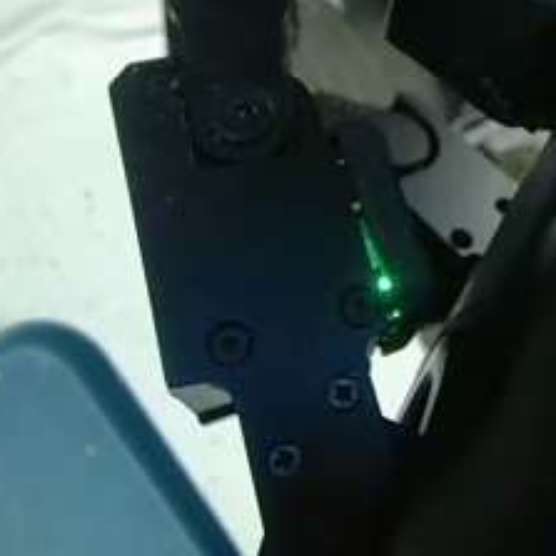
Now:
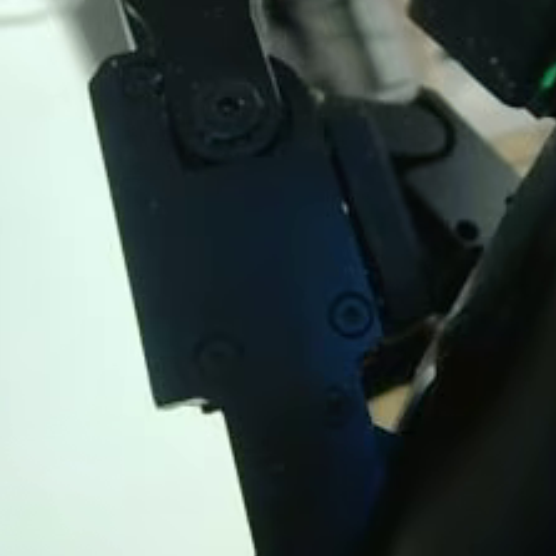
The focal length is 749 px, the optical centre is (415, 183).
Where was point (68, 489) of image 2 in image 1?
hidden
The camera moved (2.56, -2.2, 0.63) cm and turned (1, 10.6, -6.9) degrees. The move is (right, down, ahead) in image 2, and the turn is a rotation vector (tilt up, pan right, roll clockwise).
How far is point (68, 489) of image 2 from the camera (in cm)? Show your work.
In image 1: hidden, so can't triangulate
Depth ≈ 40.2 cm
